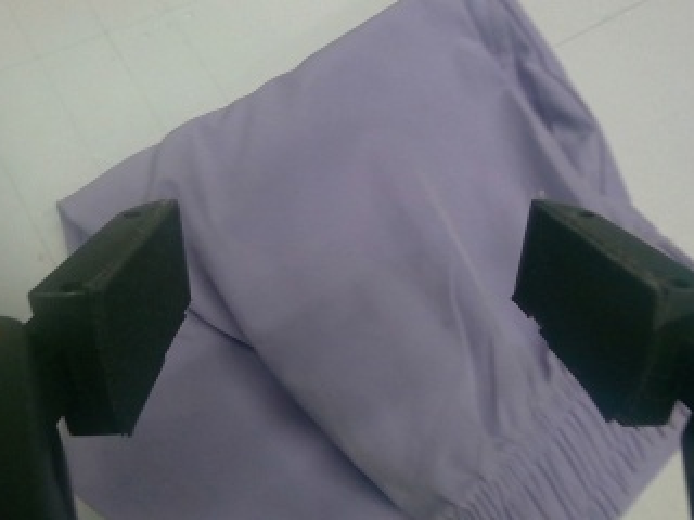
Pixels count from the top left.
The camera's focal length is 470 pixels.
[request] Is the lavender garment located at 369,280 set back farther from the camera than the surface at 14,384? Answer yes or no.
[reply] Yes
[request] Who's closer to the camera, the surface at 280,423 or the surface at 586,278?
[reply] The surface at 586,278
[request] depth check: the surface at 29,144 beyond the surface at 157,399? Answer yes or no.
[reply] Yes
